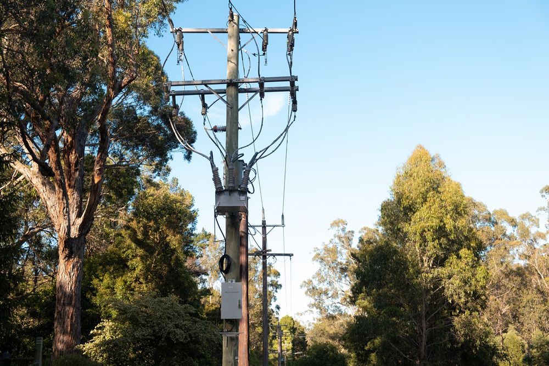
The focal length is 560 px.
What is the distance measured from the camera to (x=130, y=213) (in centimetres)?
3156

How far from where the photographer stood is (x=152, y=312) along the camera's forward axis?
72.9ft

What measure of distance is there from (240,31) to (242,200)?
348cm

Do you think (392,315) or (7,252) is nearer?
(7,252)

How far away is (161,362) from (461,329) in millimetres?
14246

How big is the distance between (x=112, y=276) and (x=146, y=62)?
1443cm

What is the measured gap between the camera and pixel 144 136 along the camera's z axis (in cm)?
2383

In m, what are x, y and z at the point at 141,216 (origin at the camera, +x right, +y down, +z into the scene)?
(-7.43, 1.85, 31.14)

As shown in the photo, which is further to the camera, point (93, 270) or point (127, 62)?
point (93, 270)

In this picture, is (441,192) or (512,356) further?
(512,356)

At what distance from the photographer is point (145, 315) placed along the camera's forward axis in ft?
72.0

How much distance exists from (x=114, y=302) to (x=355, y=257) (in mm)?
20890

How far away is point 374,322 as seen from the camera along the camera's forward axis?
92.9ft

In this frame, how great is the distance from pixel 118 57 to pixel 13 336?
12566mm

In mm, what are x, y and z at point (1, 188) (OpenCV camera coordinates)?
(-9988, 191, 20406)

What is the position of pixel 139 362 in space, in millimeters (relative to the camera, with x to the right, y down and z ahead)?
(-5180, 6882, 21359)

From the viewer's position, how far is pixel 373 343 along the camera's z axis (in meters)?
29.8

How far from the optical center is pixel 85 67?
54.8 ft

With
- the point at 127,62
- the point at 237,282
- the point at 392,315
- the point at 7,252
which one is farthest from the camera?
the point at 392,315

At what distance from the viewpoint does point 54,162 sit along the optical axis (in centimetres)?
1933

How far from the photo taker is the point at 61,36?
51.9 ft

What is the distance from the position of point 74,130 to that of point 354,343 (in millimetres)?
19425

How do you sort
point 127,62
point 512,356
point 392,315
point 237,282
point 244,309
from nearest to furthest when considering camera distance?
point 237,282, point 244,309, point 127,62, point 392,315, point 512,356
